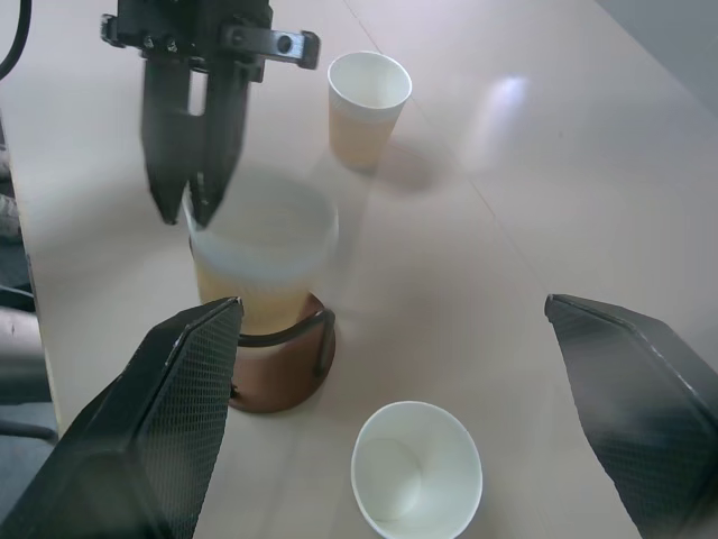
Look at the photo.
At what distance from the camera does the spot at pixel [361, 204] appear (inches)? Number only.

16.2

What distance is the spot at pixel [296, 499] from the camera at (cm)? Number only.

28.5

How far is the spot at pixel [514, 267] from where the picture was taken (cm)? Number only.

40.4

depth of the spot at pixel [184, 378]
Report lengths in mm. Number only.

69

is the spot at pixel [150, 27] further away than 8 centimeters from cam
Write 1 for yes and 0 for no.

1

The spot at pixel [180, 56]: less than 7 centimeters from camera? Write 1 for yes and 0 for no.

0

